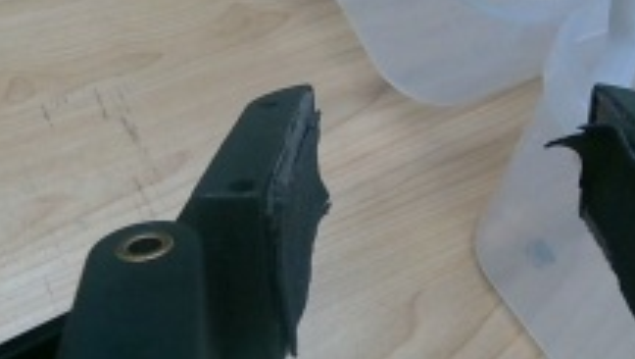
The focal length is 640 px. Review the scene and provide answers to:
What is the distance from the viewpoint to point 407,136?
28.4 cm

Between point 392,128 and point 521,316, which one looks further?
point 392,128

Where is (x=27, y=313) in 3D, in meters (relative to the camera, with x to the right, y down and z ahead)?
(-0.092, 0.043, 0.222)

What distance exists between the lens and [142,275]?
7.3 cm

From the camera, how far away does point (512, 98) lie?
0.306 meters

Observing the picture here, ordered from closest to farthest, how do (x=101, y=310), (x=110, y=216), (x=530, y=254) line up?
(x=101, y=310)
(x=530, y=254)
(x=110, y=216)

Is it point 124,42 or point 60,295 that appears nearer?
point 60,295

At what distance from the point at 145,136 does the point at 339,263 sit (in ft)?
0.313

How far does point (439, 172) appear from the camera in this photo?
0.899 ft

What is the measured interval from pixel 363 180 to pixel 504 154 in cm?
6.9

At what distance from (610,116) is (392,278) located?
0.151m

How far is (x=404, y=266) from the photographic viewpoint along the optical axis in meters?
0.245

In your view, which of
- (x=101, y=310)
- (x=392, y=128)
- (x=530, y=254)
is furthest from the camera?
(x=392, y=128)

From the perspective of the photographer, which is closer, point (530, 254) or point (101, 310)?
point (101, 310)

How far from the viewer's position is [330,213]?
256 mm

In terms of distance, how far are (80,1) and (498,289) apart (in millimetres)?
230

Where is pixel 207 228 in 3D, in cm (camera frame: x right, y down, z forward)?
(-1.3, 0.6, 8.2)

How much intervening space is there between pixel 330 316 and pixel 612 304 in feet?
0.368

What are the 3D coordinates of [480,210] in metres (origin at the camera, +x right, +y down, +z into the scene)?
(0.069, 0.013, 0.264)

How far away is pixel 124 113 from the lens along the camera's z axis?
0.904 feet

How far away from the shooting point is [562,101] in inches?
6.81

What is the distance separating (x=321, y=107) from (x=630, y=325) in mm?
158

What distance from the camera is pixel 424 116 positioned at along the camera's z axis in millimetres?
292
